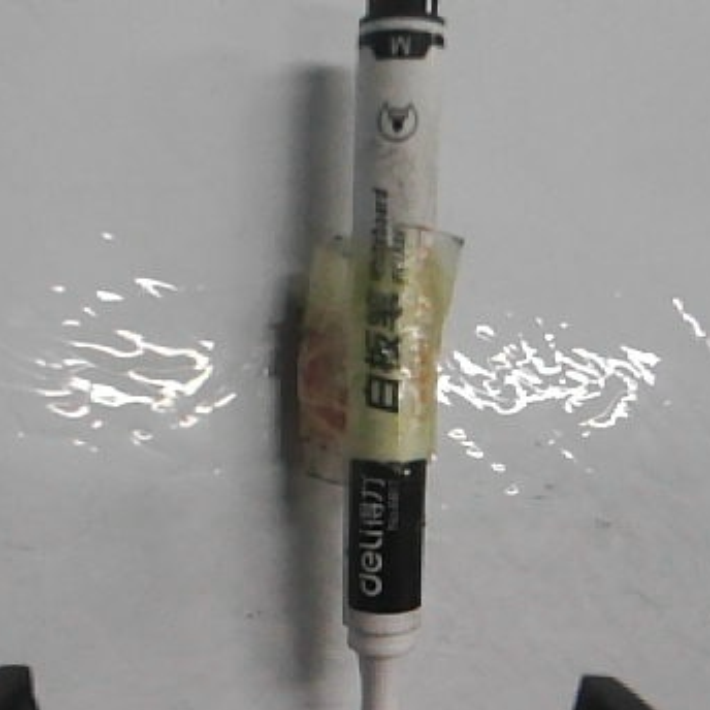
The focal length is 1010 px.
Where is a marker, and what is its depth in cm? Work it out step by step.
Pixel: (395, 331)
Edges: (346, 377), (433, 380)
Apparent span = √((433 − 346)² + (380 − 377)²) = 87 px
Real span ≈ 1.6 cm
Distance from the camera = focal length × real span / apparent span = 1010 × 1.6 / 87 = 18.6 cm
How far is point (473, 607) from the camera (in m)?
0.234
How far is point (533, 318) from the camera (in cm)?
22.6
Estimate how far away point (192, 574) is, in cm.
20.5
